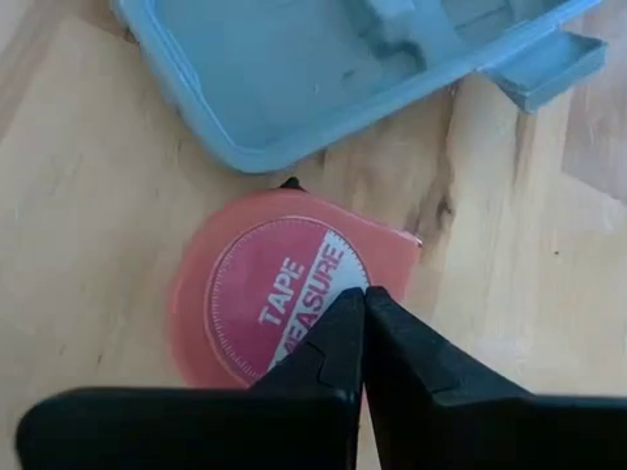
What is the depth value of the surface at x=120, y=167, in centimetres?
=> 10.5
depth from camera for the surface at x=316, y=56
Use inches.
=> 4.9
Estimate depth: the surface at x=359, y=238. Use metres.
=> 0.110
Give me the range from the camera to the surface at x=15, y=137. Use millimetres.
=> 96
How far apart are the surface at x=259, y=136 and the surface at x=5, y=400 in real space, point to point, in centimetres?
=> 8.7
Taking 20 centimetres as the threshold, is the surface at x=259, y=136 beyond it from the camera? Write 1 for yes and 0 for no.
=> 0
